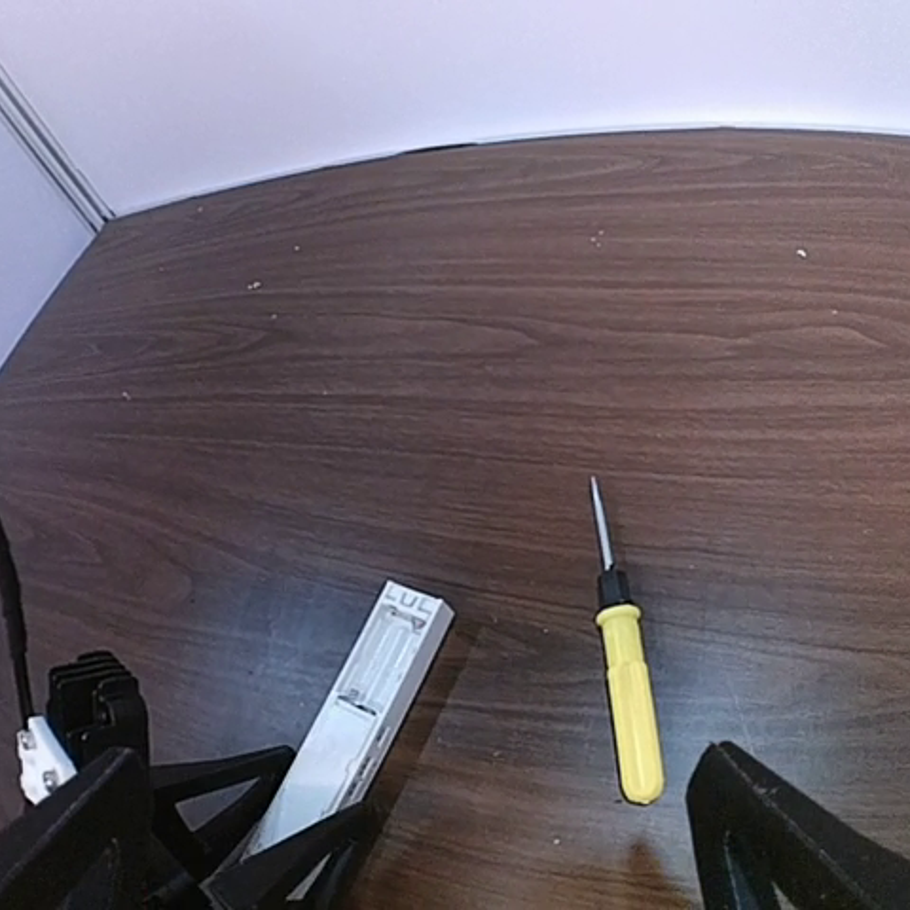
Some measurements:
Side of the yellow-handled screwdriver near (632, 700) with respect to the end effector: left or right?
Options: left | right

right

how far forward along the tool axis is the yellow-handled screwdriver near (632, 700) relative to the finger tips
Options: 10.9 cm | 23.5 cm | 50.6 cm

10.9 cm

